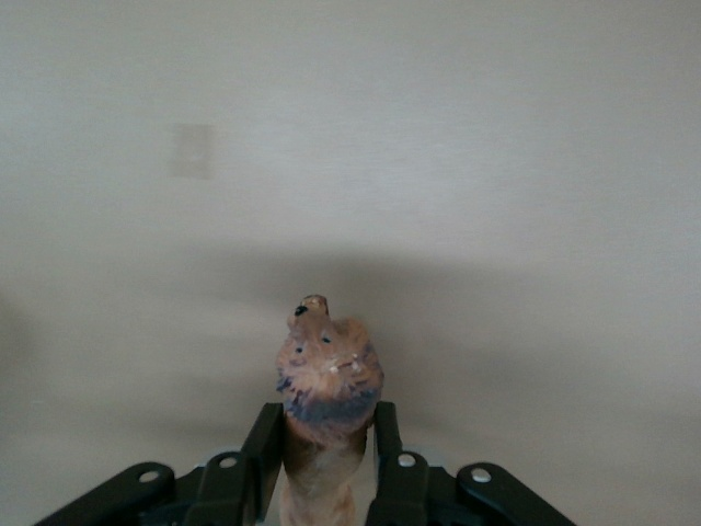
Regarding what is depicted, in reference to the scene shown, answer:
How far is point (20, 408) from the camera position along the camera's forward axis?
0.25 meters

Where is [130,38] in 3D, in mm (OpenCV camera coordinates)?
(-119, -122, 223)

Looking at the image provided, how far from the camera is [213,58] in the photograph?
8.79 inches

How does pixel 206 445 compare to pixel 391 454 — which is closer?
pixel 391 454

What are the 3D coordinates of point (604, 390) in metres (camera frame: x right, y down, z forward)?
(0.141, 0.069, 0.238)

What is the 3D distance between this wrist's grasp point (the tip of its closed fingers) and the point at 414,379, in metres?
0.09

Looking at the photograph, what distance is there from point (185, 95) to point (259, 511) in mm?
203

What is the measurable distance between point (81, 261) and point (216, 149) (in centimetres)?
10.2

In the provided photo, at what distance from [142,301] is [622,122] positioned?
0.28 meters

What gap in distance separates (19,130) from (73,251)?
0.07 meters

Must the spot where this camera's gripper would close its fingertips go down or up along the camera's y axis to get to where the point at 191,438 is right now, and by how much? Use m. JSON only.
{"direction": "down", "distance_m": 0.040}

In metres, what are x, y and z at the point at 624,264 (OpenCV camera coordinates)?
(0.147, -0.002, 0.229)

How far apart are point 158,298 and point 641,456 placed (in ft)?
0.96

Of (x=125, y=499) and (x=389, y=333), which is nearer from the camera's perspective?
(x=125, y=499)

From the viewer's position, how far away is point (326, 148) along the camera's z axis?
0.23 meters

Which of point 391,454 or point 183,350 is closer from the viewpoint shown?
point 391,454

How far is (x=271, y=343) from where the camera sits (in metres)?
0.24

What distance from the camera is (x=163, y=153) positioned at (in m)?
0.23

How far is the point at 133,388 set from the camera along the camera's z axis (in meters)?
0.25

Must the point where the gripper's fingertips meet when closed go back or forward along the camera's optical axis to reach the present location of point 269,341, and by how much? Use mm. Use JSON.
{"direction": "forward", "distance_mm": 78}

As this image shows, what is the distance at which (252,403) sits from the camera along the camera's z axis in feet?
0.81

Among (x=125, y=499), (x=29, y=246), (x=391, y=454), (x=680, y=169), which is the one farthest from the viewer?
(x=29, y=246)

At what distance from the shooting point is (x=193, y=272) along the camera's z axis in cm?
23.9

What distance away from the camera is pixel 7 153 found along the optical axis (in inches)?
9.23

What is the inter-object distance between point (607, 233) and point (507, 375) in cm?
9.4

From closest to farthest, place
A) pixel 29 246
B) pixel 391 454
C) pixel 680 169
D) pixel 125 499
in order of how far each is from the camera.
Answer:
pixel 125 499, pixel 391 454, pixel 680 169, pixel 29 246

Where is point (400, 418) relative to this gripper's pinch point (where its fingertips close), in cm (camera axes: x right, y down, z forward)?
(3.7, 2.5, 8.1)
